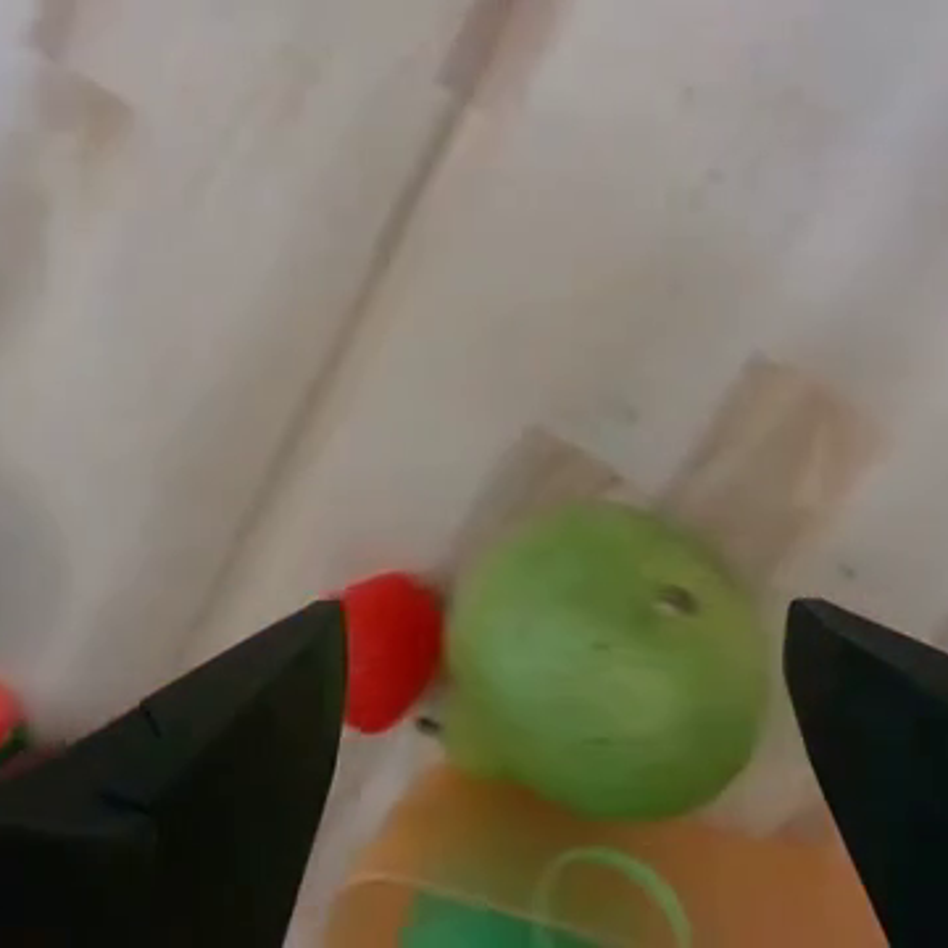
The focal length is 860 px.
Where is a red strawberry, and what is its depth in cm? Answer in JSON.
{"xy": [391, 604], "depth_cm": 24.4}
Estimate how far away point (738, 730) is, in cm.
18.7
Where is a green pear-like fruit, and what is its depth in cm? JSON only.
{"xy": [606, 643], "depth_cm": 18.1}
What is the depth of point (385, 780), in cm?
27.3
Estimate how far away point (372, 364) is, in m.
0.243
